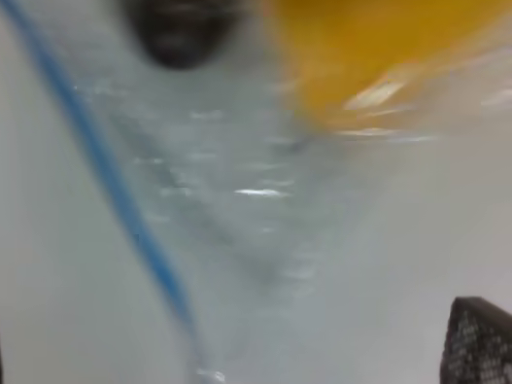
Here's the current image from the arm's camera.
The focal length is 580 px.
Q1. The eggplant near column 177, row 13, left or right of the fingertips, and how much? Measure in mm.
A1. Maybe 15 mm left.

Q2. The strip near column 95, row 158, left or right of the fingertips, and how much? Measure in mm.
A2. Maybe 68 mm left.

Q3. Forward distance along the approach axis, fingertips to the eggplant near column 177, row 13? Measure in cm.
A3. Around 21.9 cm forward.

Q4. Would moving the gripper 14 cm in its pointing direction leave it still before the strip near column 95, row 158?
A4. yes

